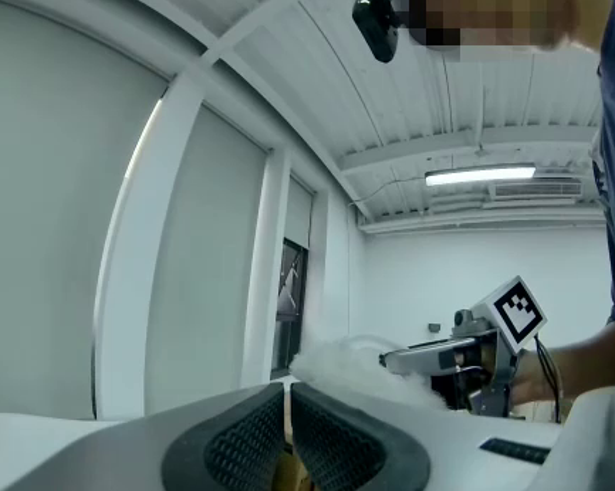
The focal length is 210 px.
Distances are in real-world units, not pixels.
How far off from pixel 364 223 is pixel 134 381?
10.214ft

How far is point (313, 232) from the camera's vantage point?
230.6cm

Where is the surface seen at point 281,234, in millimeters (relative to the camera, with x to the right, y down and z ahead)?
(-187, -81, 1584)

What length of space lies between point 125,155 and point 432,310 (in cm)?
340.0

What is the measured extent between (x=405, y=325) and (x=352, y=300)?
858 mm

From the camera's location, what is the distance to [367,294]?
10.151ft

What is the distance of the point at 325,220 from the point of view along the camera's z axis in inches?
89.60

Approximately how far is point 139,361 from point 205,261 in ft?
2.16

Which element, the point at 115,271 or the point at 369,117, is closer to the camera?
the point at 115,271

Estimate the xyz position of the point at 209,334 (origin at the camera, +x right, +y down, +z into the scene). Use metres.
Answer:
(-0.591, 0.530, 1.137)

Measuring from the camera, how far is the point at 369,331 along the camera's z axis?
9.501ft

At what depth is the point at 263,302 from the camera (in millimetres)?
1402

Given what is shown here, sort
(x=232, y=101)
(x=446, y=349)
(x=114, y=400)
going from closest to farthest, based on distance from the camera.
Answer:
1. (x=446, y=349)
2. (x=114, y=400)
3. (x=232, y=101)

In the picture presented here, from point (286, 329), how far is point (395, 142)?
2133 mm

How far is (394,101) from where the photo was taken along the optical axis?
5.076 ft

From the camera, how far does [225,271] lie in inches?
51.49

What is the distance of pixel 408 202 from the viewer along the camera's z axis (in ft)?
9.81

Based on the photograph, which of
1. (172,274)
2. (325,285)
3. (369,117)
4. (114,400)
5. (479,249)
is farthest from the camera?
(479,249)

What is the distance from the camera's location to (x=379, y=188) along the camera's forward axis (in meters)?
2.72

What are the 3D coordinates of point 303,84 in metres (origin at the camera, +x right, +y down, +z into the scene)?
(-0.006, -1.219, 1.468)

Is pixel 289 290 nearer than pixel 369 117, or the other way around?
pixel 369 117

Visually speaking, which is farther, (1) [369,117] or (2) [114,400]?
(1) [369,117]

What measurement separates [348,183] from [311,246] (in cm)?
82.7
